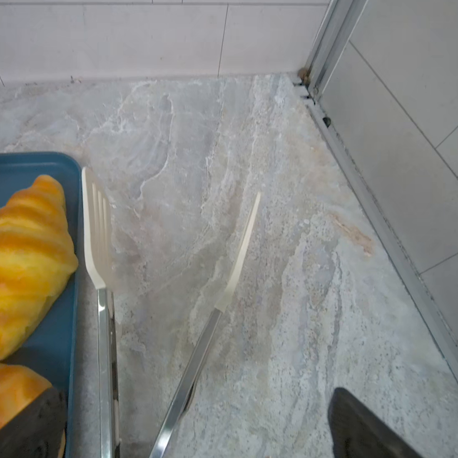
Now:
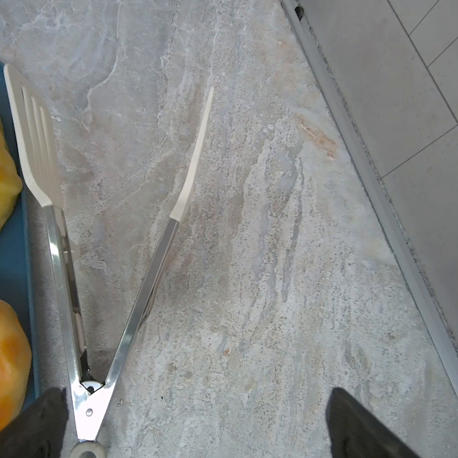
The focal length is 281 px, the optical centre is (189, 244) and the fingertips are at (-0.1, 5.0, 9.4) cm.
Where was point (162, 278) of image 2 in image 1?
[202, 368]
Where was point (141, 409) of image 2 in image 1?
out of view
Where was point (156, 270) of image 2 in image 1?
[197, 360]
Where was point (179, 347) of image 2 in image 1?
[215, 448]
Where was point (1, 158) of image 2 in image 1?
[64, 241]
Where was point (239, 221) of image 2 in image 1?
[278, 311]
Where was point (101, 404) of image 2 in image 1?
out of view
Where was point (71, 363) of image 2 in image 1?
[105, 456]
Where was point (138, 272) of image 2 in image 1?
[176, 358]
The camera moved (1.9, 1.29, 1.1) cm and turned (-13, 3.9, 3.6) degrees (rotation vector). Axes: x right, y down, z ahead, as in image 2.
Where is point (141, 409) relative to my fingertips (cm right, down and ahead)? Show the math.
In image 1: out of view, so can't triangulate
Estimated depth: about 20.1 cm
Right of the camera: about -3.4 cm
Down from the camera: about 11.0 cm
From the fingertips = (right, down, depth) - fingertips = (-3.4, 11.0, 20.1) - (-0.1, 5.0, 9.4) = (-3.3, 6.0, 10.7) cm
Between the fingers? no
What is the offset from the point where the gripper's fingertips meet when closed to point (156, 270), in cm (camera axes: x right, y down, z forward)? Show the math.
In image 1: (197, 360)
Lens distortion: small
With the camera's turn undone = (197, 360) rotated by (13, -3.9, -3.6) degrees = (183, 291)
Shift in x = 183 - 156 = 27 px
Pixels from centre = 183 - 189 = -6 px
Depth = (focal length * move right - pixels from centre * move ahead) / shift = (281 * 1.9 - (-6) * 1.1) / 27 = (533.9 - (-6.6)) / 27 = 540.5 / 27 = 20.0 cm
Right of the camera: about -2.3 cm
Down from the camera: about 1.7 cm
From the fingertips = (right, down, depth) - fingertips = (-2.3, 1.7, 20.0) - (-0.1, 5.0, 9.4) = (-2.2, -3.3, 10.6) cm
Between the fingers? no
